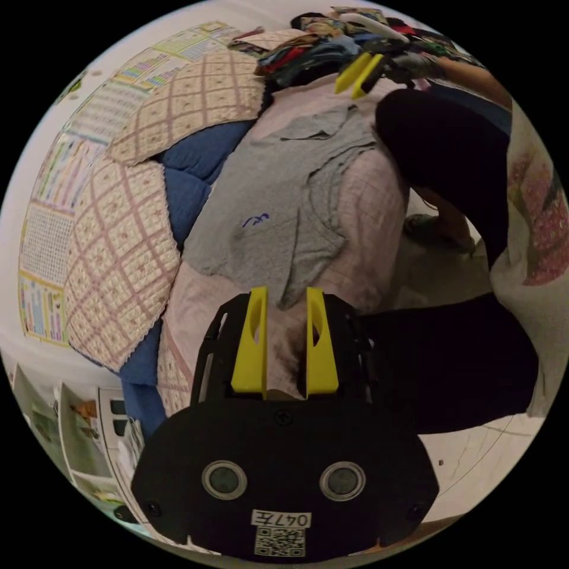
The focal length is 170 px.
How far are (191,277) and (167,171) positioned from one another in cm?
54.8

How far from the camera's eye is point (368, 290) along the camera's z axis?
286 mm

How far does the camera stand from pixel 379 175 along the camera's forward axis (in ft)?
0.801

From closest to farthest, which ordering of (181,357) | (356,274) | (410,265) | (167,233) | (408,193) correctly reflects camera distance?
(356,274)
(408,193)
(181,357)
(167,233)
(410,265)

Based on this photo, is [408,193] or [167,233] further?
[167,233]

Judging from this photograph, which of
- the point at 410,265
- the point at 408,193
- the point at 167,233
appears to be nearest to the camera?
the point at 408,193

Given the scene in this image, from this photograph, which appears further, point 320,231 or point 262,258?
point 262,258

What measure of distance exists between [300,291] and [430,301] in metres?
0.717

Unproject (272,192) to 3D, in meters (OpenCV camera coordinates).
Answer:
(-0.031, -0.227, 0.350)

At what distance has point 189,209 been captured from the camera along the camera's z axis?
60.9cm

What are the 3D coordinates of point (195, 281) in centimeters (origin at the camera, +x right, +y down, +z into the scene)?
(-28.8, -2.5, 48.1)

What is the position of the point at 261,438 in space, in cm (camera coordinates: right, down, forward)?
(-0.8, 4.8, 4.0)

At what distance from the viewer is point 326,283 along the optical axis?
10.01 inches

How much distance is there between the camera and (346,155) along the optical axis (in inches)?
9.99

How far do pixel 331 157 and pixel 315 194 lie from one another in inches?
3.93

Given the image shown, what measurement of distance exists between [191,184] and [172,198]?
0.379ft

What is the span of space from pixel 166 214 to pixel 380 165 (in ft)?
2.436

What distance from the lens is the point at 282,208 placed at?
12.57 inches

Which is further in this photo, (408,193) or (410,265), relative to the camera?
(410,265)

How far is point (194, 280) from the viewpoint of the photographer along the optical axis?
48.7 cm

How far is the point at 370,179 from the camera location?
0.801ft

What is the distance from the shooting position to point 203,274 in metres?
0.460

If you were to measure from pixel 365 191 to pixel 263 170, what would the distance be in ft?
0.994
